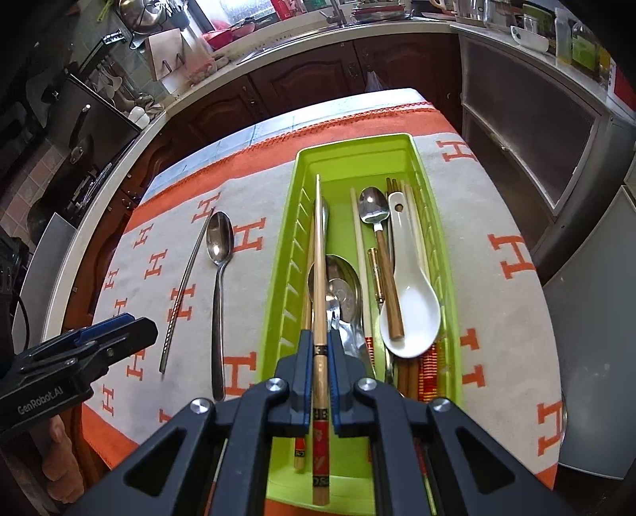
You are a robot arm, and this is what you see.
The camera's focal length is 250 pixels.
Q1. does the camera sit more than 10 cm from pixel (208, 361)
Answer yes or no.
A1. yes

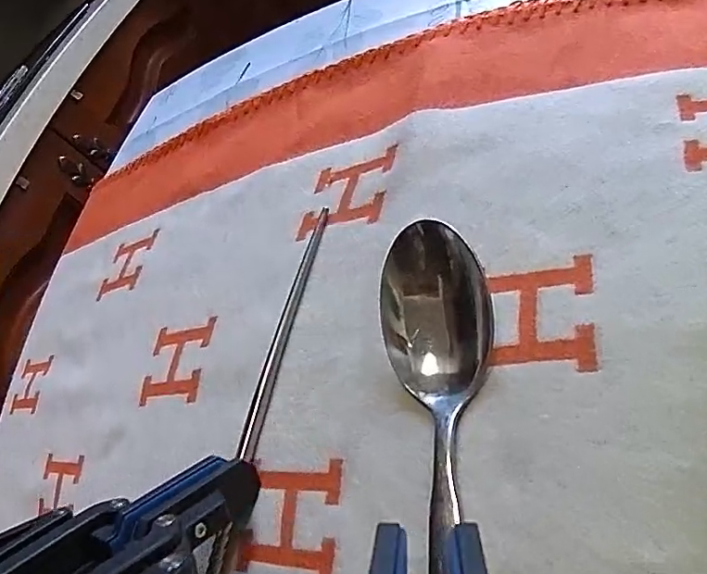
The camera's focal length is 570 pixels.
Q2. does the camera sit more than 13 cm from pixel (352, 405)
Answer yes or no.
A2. yes

